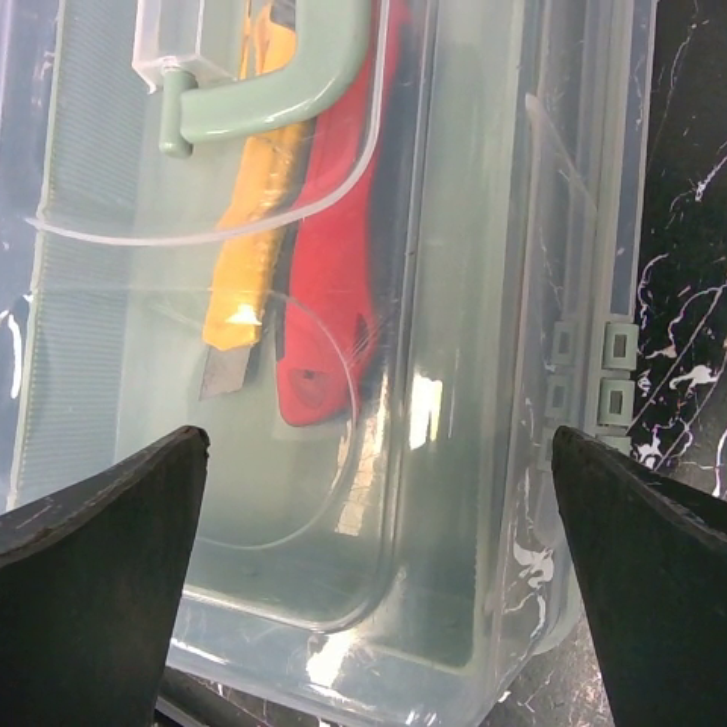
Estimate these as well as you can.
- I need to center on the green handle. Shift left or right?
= left
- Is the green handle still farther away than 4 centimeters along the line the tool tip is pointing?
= yes
